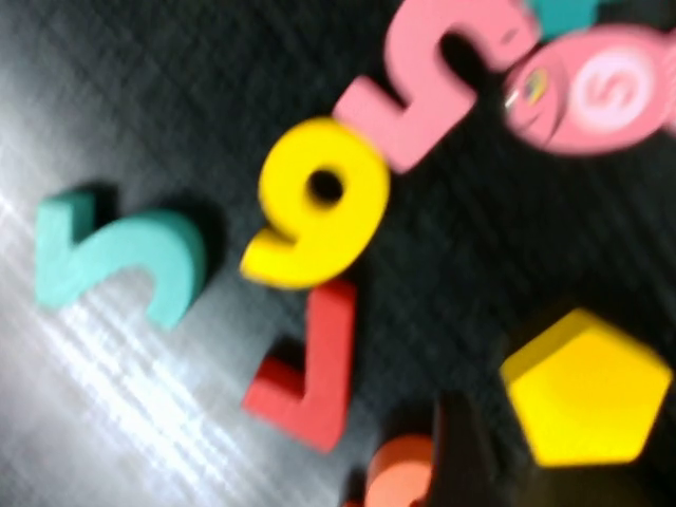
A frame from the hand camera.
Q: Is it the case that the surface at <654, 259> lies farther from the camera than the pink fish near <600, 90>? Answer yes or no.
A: yes
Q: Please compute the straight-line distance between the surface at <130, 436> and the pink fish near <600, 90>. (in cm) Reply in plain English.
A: Measured in 3D, the distance from the surface at <130, 436> to the pink fish near <600, 90> is 14.4 centimetres.
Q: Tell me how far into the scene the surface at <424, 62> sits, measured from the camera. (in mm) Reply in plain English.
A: The depth of the surface at <424, 62> is 129 millimetres.
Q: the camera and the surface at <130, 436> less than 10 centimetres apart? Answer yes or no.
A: no
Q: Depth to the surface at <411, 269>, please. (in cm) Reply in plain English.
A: From the viewpoint of this photo, the surface at <411, 269> is 15.6 centimetres away.
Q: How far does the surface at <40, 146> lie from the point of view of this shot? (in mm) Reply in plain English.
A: Relative to the camera, the surface at <40, 146> sits at a depth of 154 millimetres.
